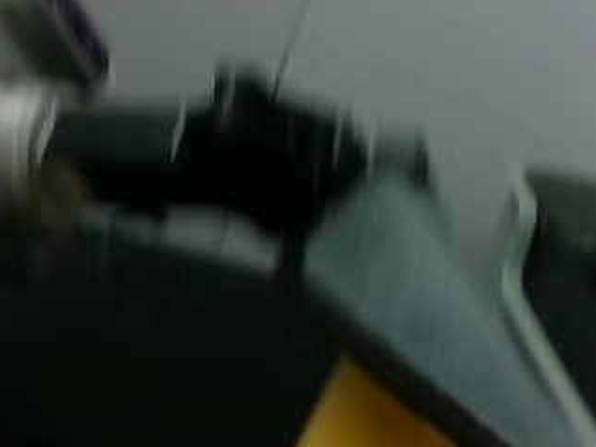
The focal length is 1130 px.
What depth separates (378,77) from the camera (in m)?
0.75

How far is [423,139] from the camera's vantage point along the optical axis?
768 millimetres

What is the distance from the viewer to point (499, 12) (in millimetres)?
730

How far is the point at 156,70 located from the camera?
738mm

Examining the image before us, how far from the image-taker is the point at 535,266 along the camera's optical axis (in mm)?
513

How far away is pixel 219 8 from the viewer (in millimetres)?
721

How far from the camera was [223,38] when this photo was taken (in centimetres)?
73.0

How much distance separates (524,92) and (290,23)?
0.17 m

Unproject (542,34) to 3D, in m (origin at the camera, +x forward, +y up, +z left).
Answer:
(0.739, 0.126, -0.163)

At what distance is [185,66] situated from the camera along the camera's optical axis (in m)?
0.74

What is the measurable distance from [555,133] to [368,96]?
13.5 cm

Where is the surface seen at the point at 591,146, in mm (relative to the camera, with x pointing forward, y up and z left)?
(779, 54, -206)

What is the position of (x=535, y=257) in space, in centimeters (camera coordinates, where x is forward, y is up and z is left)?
(51.6, -1.6, -10.9)

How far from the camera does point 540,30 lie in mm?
738
